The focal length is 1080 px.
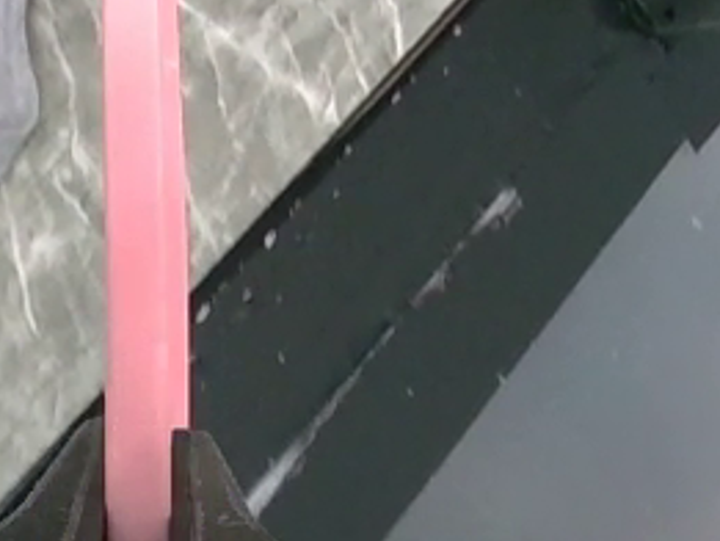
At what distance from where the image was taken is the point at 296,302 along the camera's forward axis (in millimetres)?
408

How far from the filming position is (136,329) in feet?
0.37

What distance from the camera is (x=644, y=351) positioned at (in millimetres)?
498

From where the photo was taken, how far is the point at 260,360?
1.309ft

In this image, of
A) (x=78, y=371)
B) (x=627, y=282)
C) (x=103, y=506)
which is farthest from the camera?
(x=627, y=282)

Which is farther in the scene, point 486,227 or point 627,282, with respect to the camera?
point 627,282

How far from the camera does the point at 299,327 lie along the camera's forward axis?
0.41 m

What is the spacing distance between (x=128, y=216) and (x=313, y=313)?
297 mm

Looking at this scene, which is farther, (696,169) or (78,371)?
(696,169)

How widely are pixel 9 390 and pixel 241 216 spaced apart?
10.7 centimetres

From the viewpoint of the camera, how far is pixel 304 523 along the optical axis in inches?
15.92

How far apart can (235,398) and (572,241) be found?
0.556 ft

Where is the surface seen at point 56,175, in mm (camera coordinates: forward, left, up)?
(364, 104, 33)

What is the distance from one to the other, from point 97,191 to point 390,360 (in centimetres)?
13.3

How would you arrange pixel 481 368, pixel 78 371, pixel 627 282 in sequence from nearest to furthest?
pixel 78 371
pixel 481 368
pixel 627 282

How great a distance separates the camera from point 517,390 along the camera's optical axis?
1.509 ft

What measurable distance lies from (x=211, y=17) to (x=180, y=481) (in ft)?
1.00

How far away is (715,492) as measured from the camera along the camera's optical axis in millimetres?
518

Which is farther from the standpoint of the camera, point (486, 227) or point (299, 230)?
point (486, 227)

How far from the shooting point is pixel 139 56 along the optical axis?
0.12 m

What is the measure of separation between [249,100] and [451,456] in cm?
16.3

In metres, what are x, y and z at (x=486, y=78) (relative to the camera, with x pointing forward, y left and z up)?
(0.458, -0.050, 0.078)

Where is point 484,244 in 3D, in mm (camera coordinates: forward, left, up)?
(453, -49, 10)
